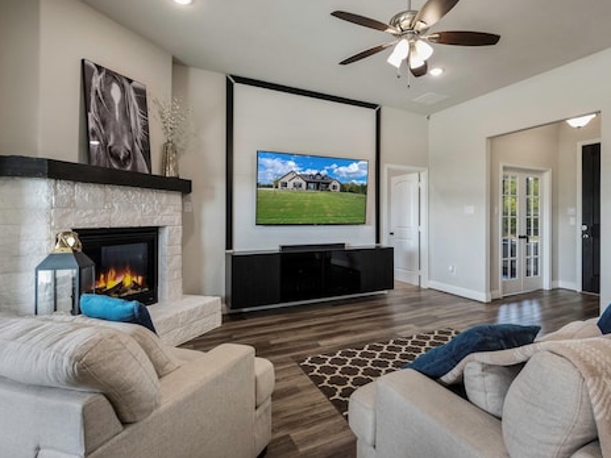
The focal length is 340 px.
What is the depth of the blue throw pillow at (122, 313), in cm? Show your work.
Endpoints: (79, 301), (151, 318)
Actual size ~ 29.4 cm
Size in the image = sqrt((151 - 79)**2 + (318 - 301)**2) = 74 px
Distance from the camera = focal length * actual size / size in the image = 340 * 29.4 / 74 = 135.1 cm
